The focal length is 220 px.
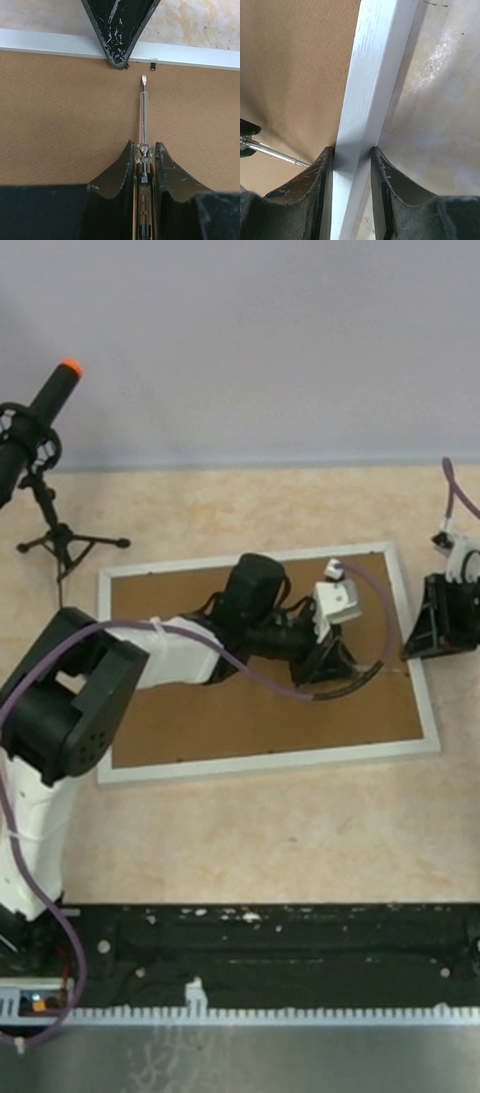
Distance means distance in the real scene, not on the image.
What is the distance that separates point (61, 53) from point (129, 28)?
62mm

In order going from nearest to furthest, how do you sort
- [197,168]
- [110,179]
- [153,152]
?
[110,179], [153,152], [197,168]

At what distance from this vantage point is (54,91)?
17.6cm

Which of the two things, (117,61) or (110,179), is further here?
(117,61)

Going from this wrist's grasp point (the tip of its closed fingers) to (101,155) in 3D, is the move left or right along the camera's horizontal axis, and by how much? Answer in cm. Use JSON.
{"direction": "left", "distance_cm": 3.2}

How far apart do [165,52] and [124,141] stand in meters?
0.085

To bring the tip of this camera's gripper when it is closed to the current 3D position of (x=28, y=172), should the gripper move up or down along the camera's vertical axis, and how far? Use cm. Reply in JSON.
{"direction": "down", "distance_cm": 1.9}

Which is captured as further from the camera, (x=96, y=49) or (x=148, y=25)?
(x=148, y=25)

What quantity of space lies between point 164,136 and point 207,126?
0.038 m

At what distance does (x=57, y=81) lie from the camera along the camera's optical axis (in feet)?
0.587

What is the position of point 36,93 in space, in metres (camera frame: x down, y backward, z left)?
(-0.020, -0.176, 0.064)

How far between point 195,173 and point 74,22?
0.179m

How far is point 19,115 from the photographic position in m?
0.172

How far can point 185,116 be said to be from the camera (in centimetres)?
17.3

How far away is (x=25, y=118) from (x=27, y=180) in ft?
0.149

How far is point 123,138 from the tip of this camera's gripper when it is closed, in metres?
0.027

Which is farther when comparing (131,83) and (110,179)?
(131,83)

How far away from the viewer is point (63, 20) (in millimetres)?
217

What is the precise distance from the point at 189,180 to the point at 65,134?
0.110 m

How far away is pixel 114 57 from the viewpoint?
171mm

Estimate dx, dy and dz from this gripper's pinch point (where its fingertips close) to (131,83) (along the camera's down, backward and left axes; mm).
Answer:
(-49, -32, 8)

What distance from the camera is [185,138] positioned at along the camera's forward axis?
16.9 cm

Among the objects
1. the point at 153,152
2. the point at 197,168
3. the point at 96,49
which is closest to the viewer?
the point at 153,152

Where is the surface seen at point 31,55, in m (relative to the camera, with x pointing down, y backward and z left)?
(-0.052, -0.184, 0.071)

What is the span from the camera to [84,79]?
7.07 inches

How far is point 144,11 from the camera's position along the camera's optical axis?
14.7cm

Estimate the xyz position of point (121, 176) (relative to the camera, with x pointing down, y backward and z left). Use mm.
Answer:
(23, -91, -1)
